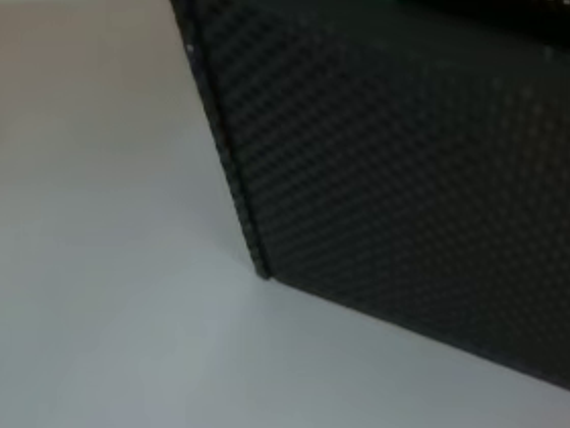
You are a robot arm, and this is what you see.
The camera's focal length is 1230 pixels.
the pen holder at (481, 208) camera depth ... 0.166 meters
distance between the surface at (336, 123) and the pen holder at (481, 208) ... 0.023 meters
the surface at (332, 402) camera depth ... 0.225 meters
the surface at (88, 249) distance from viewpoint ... 0.243 meters
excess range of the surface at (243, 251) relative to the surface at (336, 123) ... 0.079 meters
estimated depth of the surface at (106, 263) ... 0.241 meters
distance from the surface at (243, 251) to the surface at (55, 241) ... 0.038 meters
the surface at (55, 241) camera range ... 0.244 meters
